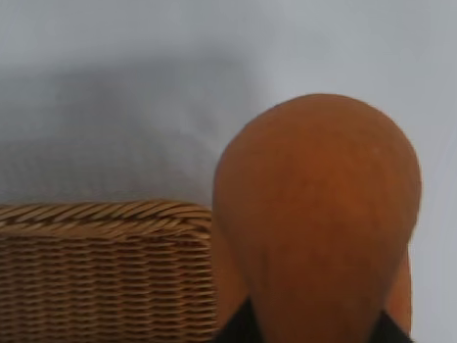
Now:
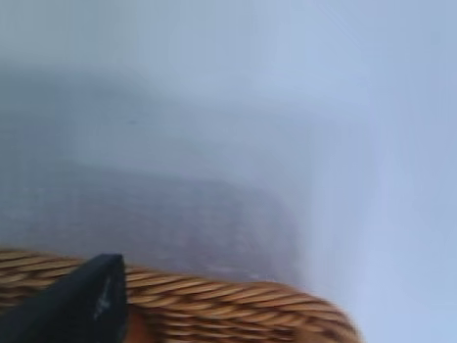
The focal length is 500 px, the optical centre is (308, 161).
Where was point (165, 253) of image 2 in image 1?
[112, 187]
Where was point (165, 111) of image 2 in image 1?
[88, 64]
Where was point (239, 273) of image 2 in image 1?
[175, 195]
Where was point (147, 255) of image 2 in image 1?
[97, 191]
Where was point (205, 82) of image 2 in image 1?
[115, 31]
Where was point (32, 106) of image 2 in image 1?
out of view
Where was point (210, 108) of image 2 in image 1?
[124, 53]
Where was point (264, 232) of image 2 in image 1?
[190, 155]
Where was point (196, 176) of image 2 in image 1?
[123, 116]
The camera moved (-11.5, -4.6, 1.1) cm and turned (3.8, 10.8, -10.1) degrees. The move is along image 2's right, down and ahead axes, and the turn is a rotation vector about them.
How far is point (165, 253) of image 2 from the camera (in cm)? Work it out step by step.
In image 1: (112, 187)
Lens distortion: small
Without the rotation = (112, 187) rotated by (-3.8, -10.8, 10.1) degrees = (-12, 177)
Parallax in x = -12 - 165 = -177 px
Pixels from centre = -12 - 308 = -320 px
Depth = (focal length · move right - pixels from centre · move ahead) / parallax = (500 · (-11.5) - (-320) · 1.1) / (-177) = (-5750 - (-352)) / (-177) = -5398 / (-177) = 30.5 cm
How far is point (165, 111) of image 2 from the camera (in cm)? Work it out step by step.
In image 1: (88, 64)
Lens distortion: small
Without the rotation = (88, 64) rotated by (-3.8, -10.8, 10.1) degrees = (-11, 40)
Parallax in x = -11 - 165 = -176 px
Pixels from centre = -11 - 308 = -319 px
Depth = (focal length · move right - pixels from centre · move ahead) / parallax = (500 · (-11.5) - (-319) · 1.1) / (-176) = (-5750 - (-350.9)) / (-176) = -5399.1 / (-176) = 30.7 cm
